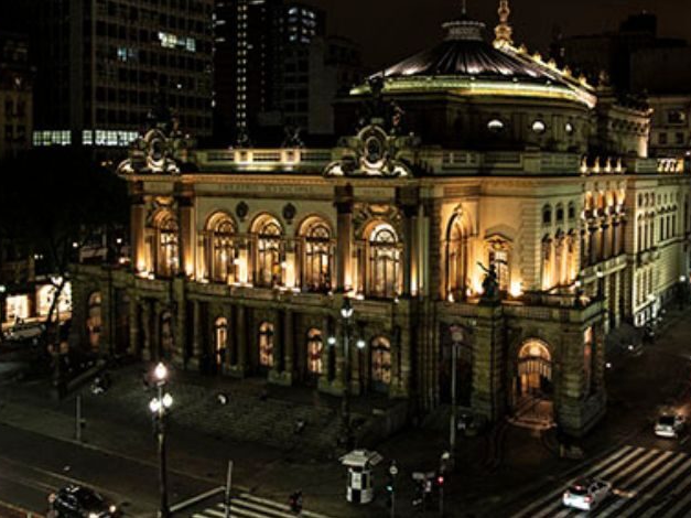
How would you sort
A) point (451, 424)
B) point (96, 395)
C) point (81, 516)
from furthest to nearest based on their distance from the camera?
point (96, 395) → point (451, 424) → point (81, 516)

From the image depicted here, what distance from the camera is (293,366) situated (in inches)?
2870

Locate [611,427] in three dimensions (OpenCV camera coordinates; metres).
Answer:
(17.99, 11.39, 66.69)

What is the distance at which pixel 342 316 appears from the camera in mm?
68192

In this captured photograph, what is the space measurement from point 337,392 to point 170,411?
11940mm

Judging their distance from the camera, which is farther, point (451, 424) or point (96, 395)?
point (96, 395)

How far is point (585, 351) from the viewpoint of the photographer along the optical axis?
6602 cm

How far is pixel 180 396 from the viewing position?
72.7 meters

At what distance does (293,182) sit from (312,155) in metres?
2.38

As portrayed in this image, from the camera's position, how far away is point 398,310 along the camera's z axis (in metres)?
67.3

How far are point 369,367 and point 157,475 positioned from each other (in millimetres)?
17784

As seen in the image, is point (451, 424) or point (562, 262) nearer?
point (451, 424)

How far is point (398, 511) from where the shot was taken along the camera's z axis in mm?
52274

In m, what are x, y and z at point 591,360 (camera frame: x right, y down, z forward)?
(16.82, 6.98, 67.43)

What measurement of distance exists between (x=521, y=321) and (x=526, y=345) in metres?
2.10

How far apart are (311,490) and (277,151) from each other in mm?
27746

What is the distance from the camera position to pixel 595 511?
170ft

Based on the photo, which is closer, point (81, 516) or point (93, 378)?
point (81, 516)

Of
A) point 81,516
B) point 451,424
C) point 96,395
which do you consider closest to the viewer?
point 81,516

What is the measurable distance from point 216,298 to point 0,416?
17486 mm

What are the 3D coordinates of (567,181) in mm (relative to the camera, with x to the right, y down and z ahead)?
(16925, -5941, 75369)

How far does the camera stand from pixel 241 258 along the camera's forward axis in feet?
251

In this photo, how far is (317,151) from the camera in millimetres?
71704
